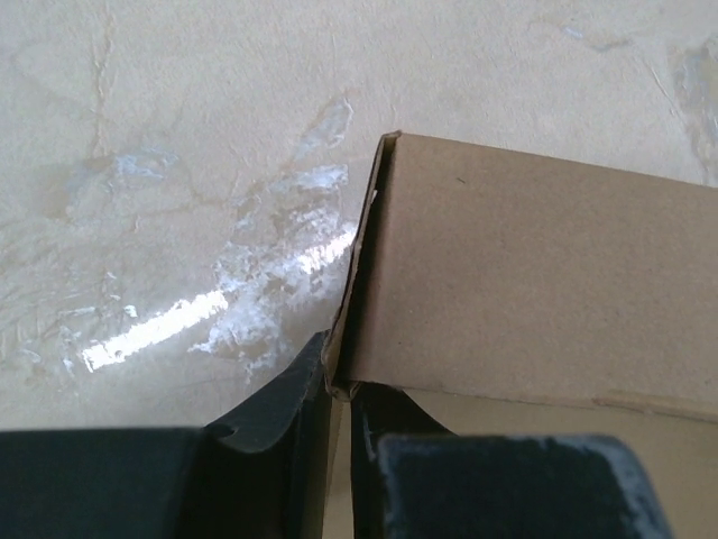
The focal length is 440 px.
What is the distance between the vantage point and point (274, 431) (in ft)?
0.24

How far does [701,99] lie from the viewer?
0.636ft

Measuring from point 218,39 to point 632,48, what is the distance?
18.0cm

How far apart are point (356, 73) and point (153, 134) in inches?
3.39

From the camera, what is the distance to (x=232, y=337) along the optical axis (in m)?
0.17

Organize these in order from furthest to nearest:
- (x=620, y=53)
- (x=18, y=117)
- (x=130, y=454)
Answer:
(x=620, y=53), (x=18, y=117), (x=130, y=454)

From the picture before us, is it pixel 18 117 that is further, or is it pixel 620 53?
pixel 620 53

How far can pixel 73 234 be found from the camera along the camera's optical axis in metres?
0.17

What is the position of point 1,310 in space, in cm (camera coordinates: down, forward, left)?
(1.4, 16.5, 14.0)

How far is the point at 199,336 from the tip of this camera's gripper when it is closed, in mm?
62

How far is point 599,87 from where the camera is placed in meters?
0.19

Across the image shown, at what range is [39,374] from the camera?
16.5cm

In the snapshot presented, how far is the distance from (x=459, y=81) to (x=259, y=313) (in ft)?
0.42

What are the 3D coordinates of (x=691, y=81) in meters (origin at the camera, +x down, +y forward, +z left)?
(-0.086, 0.194, -0.146)

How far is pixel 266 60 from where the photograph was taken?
17.9cm

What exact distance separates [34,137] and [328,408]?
165 mm

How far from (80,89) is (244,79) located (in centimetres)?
6.5

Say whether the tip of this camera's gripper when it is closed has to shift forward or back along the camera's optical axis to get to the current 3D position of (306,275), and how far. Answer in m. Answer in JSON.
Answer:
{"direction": "forward", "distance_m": 0.027}

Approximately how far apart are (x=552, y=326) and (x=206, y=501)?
0.09 m

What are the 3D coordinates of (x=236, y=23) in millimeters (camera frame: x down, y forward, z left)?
(-103, 179, 54)

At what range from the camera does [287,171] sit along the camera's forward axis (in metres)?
0.18

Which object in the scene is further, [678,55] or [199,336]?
[678,55]

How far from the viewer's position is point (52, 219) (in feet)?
0.55

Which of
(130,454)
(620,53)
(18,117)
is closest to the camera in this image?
(130,454)

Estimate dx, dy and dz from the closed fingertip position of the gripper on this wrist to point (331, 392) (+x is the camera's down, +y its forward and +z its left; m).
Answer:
(0.003, -0.047, 0.000)

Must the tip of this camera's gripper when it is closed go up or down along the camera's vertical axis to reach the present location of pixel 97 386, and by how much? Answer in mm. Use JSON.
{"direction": "down", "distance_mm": 19}
